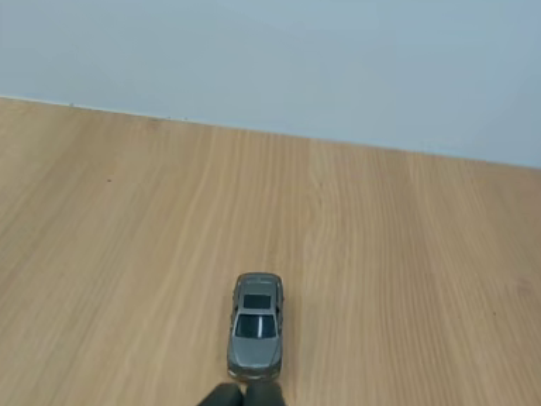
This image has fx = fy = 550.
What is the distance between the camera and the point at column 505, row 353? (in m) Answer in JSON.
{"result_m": 0.285}

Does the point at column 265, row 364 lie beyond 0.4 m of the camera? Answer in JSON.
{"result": false}

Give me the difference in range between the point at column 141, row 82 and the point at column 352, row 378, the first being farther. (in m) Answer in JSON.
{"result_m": 0.198}

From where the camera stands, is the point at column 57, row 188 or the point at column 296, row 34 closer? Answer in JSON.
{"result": "point at column 57, row 188"}

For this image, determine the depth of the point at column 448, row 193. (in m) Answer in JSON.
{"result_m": 0.417}

